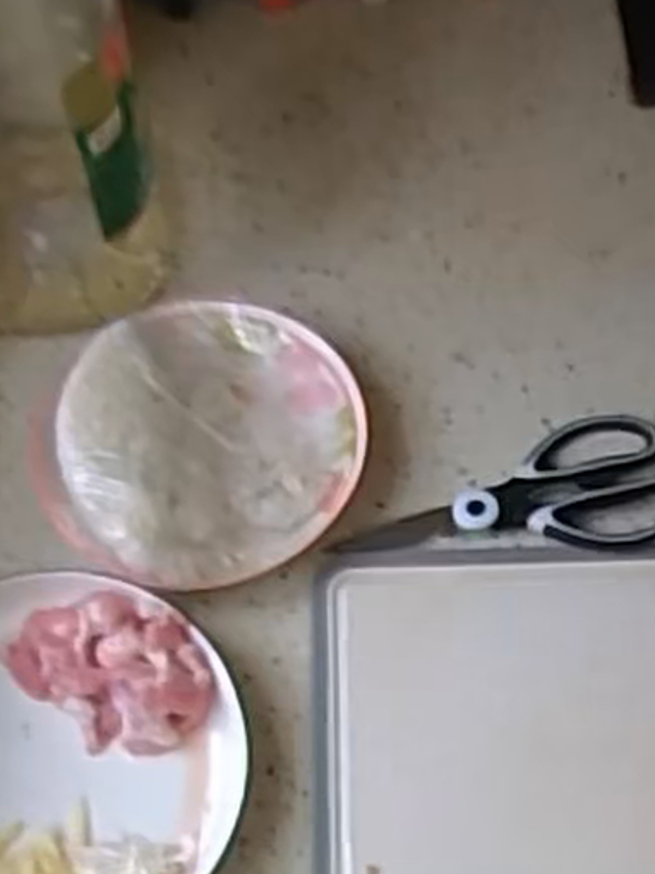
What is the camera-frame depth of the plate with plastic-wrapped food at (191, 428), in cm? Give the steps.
Edge pixels: (49, 440), (370, 440)
True size across the view: about 17.7 cm
Size in pixels = 370 - 49 = 321 px
Focal length: about 1290 px
Depth = focal length * true size / size in pixels = 1290 * 17.7 / 321 = 71.1 cm
